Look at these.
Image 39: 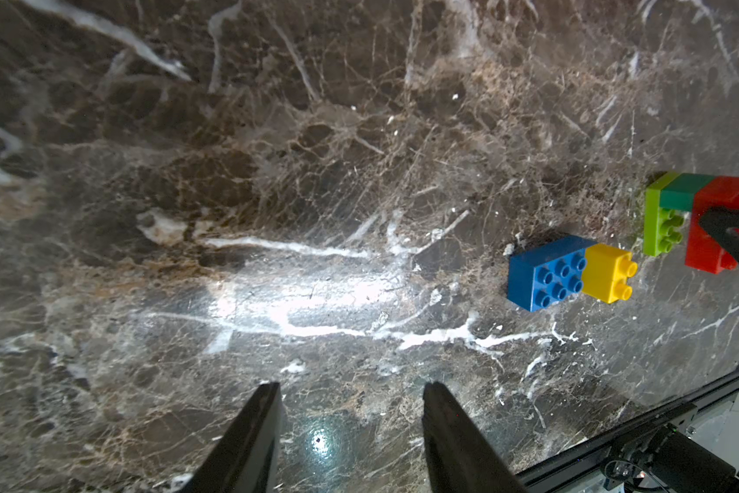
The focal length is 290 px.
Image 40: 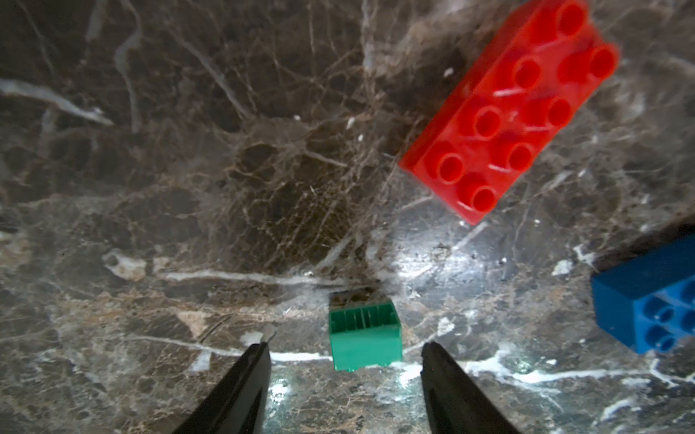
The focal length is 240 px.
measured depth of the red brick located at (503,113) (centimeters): 7.8
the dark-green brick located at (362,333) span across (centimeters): 3.1
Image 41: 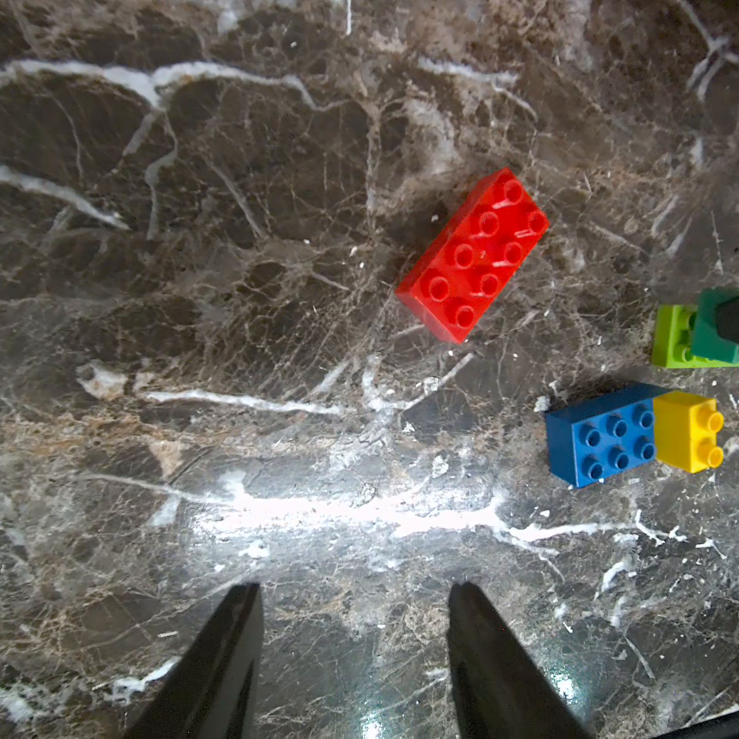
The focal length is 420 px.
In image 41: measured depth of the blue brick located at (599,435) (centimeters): 19.9
